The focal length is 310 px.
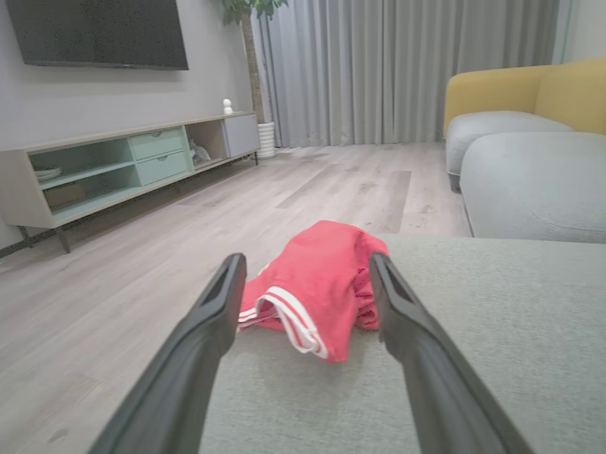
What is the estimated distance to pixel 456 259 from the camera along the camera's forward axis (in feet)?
1.271

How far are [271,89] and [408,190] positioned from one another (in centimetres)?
266.9

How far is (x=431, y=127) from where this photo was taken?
3427 mm

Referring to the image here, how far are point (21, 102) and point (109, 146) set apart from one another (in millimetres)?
441

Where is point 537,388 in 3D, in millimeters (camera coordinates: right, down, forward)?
(168, 116, 207)

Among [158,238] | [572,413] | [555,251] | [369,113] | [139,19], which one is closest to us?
[572,413]

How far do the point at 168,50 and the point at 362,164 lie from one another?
1.736 meters

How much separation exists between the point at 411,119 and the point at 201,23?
2.305 meters

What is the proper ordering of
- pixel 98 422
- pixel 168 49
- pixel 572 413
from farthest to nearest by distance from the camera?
pixel 168 49 > pixel 98 422 > pixel 572 413

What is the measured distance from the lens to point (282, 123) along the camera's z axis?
13.032 ft

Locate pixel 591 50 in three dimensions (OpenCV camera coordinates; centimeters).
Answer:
(205.6, -126.6, 210.6)

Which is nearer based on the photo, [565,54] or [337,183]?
[337,183]

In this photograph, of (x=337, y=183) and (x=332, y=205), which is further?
(x=337, y=183)

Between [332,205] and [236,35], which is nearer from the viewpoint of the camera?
[332,205]

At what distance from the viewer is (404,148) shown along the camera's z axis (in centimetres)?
318.1

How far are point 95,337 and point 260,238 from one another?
29.46 inches

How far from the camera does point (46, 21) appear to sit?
5.081ft

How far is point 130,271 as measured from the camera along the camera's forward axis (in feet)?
4.150

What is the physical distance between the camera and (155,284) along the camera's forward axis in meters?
1.147

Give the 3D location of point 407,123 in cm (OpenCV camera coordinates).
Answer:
(118.0, -117.1, 349.7)

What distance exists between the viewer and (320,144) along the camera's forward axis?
391.5cm

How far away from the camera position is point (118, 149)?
1.811m

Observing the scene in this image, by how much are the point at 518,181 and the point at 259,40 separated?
3.746 meters
